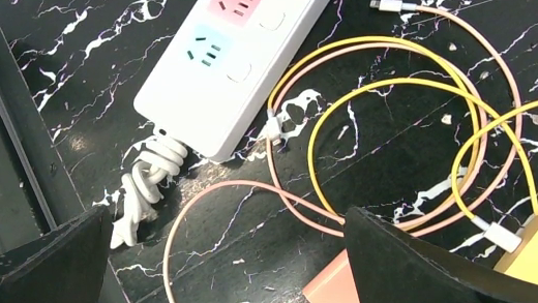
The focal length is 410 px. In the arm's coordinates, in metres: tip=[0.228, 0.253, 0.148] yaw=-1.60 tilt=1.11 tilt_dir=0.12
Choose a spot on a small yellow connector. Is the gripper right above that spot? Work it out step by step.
Small yellow connector: at (532, 264)
Going straight down, the gripper lands at: (287, 232)
Offset right in the picture ≈ 0.132 m
Offset up in the picture ≈ -0.020 m
Picture right, in the arm's axes = (cos(yaw), sin(yaw)) = (cos(-1.60), sin(-1.60)) = (-0.029, -1.000)
Picture up, in the arm's axes = (-sin(yaw), cos(yaw)) = (1.000, -0.029)
Move = offset right × picture right + offset up × picture up = 0.132 × (-0.029, -1.000) + (-0.020) × (1.000, -0.029) = (-0.024, -0.131) m
Goal = tip + move = (0.228, 0.253) + (-0.024, -0.131) = (0.204, 0.122) m
Distance to move = √((-0.024)² + (-0.131)²) = 0.133 m
Lined up (within 0.02 m)? 0.133 ≥ 0.02, so no
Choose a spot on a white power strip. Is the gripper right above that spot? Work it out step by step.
White power strip: at (251, 19)
Going straight down, the gripper lands at: (287, 232)
Offset right in the picture ≈ -0.014 m
Offset up in the picture ≈ 0.143 m
Picture right, in the arm's axes = (cos(yaw), sin(yaw)) = (cos(-1.60), sin(-1.60)) = (-0.029, -1.000)
Picture up, in the arm's axes = (-sin(yaw), cos(yaw)) = (1.000, -0.029)
Move = offset right × picture right + offset up × picture up = -0.014 × (-0.029, -1.000) + 0.143 × (1.000, -0.029) = (0.143, 0.010) m
Goal = tip + move = (0.228, 0.253) + (0.143, 0.010) = (0.371, 0.263) m
Distance to move = √(0.143² + 0.010²) = 0.143 m
Lined up (within 0.02 m)? 0.143 ≥ 0.02, so no
